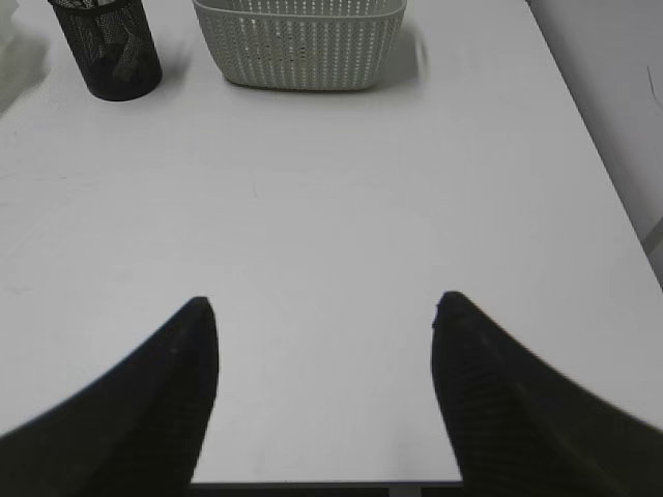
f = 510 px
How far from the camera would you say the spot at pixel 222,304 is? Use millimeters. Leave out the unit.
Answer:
361
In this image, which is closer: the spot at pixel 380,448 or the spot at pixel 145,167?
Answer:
spot at pixel 380,448
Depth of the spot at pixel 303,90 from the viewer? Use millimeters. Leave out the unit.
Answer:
507
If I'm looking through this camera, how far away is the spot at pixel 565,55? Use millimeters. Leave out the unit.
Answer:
552
